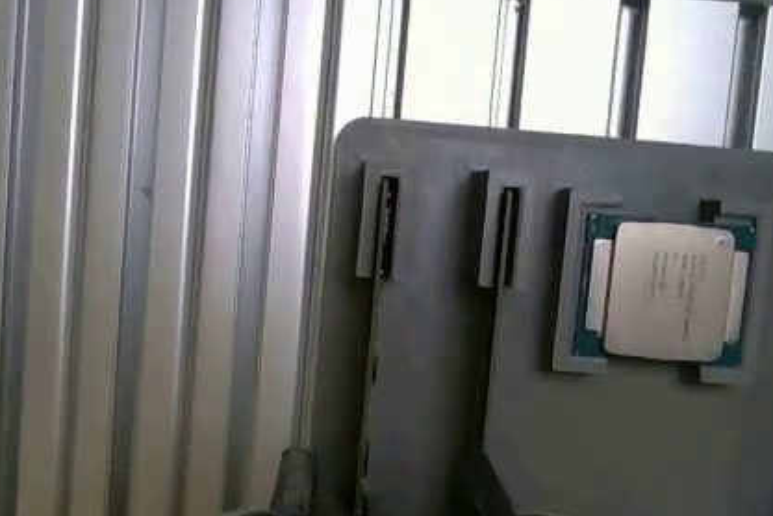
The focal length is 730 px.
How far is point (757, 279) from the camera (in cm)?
22.6
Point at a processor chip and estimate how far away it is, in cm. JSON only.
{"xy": [670, 307], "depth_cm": 22.5}
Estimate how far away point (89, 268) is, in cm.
24.7
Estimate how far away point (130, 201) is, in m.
0.248
